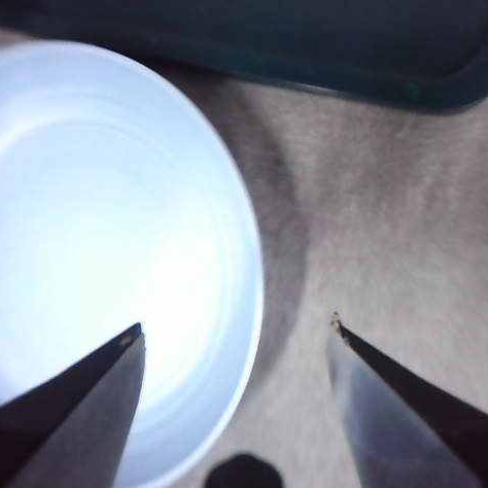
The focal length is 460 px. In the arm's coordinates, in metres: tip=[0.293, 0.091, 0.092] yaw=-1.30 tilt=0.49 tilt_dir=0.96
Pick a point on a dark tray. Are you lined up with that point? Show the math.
Dark tray: pixel (311, 40)
Going straight down, the gripper lands at: (293, 317)
Error right in the image ~ 0.008 m
Error up in the image ~ 0.110 m
Image right, in the arm's axes = (cos(yaw), sin(yaw)) = (cos(-1.30), sin(-1.30)) = (0.267, -0.964)
Image up, in the arm's axes = (-sin(yaw), cos(yaw)) = (0.964, 0.267)
Move = error right * image right + error up * image up = 0.008 * (0.267, -0.964) + 0.110 * (0.964, 0.267) = (0.108, 0.022) m
Target = tip + move = (0.293, 0.091) + (0.108, 0.022) = (0.401, 0.113) m
Length of the move = sqrt(0.108**2 + 0.022**2) = 0.110 m
Lined up (within 0.02 m)? 0.110 >= 0.02, so no
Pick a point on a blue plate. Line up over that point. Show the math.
Blue plate: pixel (54, 247)
Going straight down, the gripper lands at: (293, 317)
Error right in the image ~ -0.118 m
Error up in the image ~ 0.028 m
Image right, in the arm's axes = (cos(yaw), sin(yaw)) = (cos(-1.30), sin(-1.30)) = (0.267, -0.964)
Image up, in the arm's axes = (-sin(yaw), cos(yaw)) = (0.964, 0.267)
Move = error right * image right + error up * image up = -0.118 * (0.267, -0.964) + 0.028 * (0.964, 0.267) = (-0.005, 0.121) m
Target = tip + move = (0.293, 0.091) + (-0.005, 0.121) = (0.288, 0.212) m
Length of the move = sqrt((-0.005)**2 + 0.121**2) = 0.121 m
Lined up before the move (within 0.02 m)? 0.121 >= 0.02, so no
